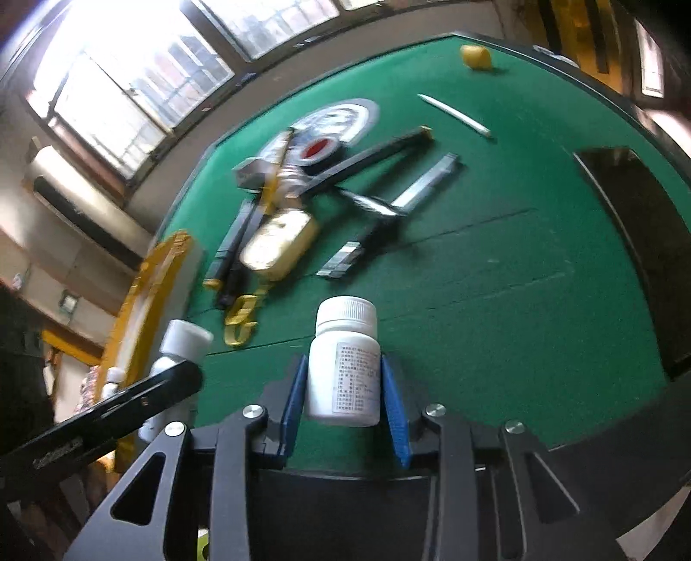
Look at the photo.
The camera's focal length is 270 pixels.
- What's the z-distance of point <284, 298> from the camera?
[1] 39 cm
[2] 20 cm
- [2] 20 cm
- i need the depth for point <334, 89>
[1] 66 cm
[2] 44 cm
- [2] 44 cm
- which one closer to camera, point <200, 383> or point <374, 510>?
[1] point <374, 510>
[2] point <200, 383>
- [1] point <374, 510>
